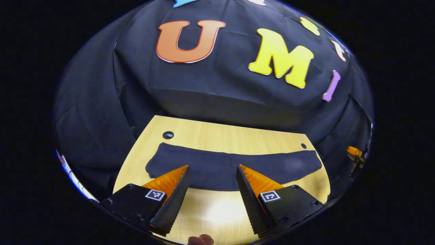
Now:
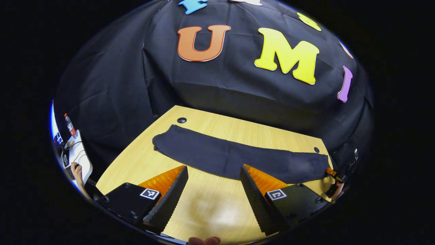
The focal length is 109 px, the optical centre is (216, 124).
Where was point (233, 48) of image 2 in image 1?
[226, 49]
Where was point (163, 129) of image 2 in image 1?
[151, 149]
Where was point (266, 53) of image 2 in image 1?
[262, 57]
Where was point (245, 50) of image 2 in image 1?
[239, 51]
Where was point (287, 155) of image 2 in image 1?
[282, 157]
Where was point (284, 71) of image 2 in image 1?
[277, 76]
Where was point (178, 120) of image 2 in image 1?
[164, 135]
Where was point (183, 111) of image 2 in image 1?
[166, 122]
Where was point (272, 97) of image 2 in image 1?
[263, 102]
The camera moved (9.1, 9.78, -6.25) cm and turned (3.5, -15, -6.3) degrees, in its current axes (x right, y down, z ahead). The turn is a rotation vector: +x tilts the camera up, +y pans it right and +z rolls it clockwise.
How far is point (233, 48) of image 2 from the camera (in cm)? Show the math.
Same point in image 1: (226, 49)
Lens distortion: too large to triangulate
Estimated depth ≈ 42.0 cm
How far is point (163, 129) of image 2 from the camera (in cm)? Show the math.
Same point in image 1: (151, 149)
Lens distortion: too large to triangulate
Estimated depth ≈ 51.2 cm
